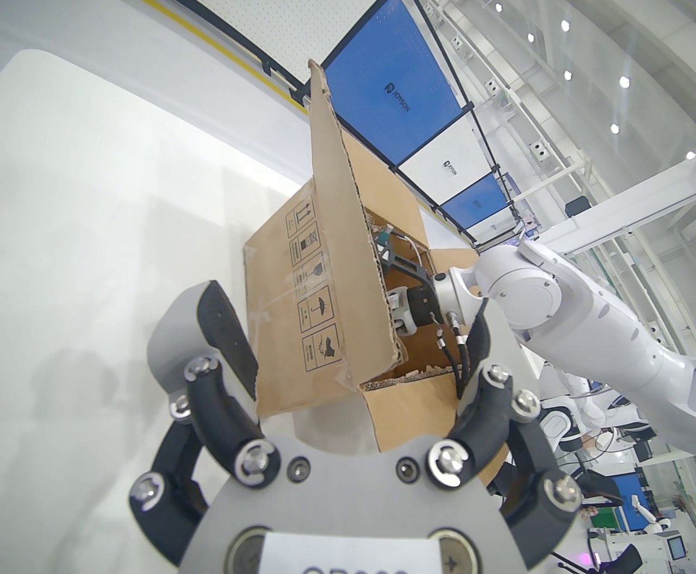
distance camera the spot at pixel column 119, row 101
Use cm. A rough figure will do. Roughly 31 centimetres
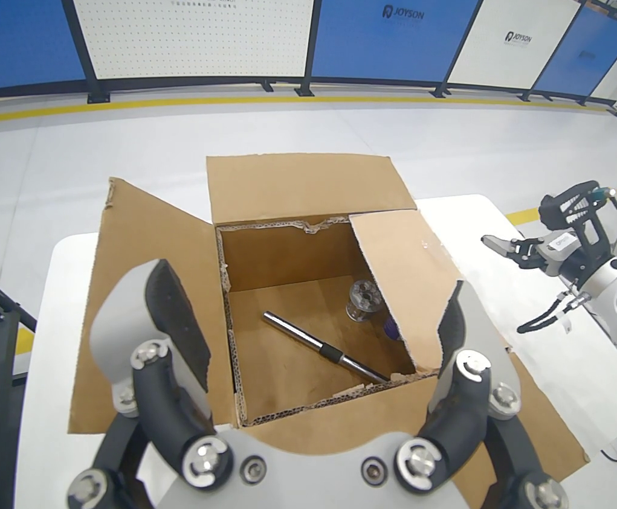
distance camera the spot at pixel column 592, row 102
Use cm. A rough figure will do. Roughly 372 centimetres
